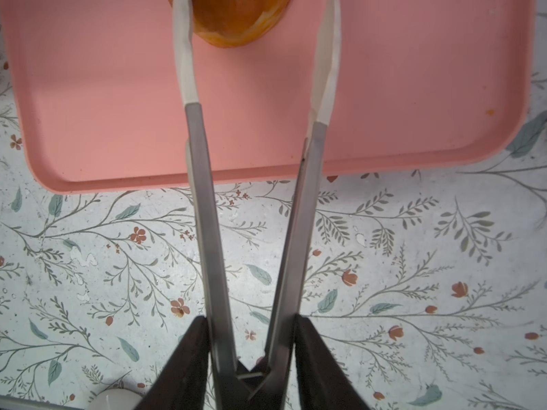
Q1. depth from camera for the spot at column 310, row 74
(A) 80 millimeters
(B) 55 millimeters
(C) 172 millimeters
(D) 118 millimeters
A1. C

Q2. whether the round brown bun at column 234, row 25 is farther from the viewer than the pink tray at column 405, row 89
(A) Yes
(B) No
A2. B

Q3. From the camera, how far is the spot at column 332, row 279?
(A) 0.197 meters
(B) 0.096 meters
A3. A

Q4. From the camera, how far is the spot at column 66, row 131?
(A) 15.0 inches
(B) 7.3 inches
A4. B

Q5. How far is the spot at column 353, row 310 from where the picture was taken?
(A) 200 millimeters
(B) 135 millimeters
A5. A

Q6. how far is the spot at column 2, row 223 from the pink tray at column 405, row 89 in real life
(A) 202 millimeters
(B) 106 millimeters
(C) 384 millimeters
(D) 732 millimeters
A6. C

